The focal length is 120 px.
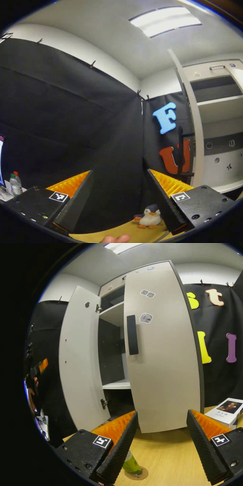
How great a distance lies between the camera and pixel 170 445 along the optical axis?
13.79 inches

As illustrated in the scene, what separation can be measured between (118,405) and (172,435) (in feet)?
1.327

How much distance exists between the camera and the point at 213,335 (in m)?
0.674

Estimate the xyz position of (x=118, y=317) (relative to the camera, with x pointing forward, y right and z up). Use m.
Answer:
(0.683, -0.042, 0.343)

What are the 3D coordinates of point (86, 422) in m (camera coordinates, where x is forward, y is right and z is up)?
(0.490, -0.201, -0.313)

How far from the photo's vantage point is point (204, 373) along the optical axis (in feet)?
2.343

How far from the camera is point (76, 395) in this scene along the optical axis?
495 mm

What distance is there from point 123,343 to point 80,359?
1.343 feet

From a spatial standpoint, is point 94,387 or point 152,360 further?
point 94,387

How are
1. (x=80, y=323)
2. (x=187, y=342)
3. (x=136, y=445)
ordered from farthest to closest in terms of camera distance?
(x=80, y=323) → (x=136, y=445) → (x=187, y=342)

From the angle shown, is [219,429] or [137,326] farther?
[137,326]

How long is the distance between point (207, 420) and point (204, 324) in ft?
3.132

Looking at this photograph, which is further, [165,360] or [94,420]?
[94,420]

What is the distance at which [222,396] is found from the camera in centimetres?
67.7

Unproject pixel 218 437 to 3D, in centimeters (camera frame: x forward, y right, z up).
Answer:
(4.5, 6.8, -6.7)

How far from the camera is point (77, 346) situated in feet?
1.784

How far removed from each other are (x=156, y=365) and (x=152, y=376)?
42mm

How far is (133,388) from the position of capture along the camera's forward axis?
1.204ft

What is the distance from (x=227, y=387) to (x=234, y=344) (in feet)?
1.531

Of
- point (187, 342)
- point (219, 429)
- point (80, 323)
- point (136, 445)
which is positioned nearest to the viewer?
point (219, 429)

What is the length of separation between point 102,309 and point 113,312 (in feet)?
0.372

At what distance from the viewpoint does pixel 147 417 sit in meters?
0.353

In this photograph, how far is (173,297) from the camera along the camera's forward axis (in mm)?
316
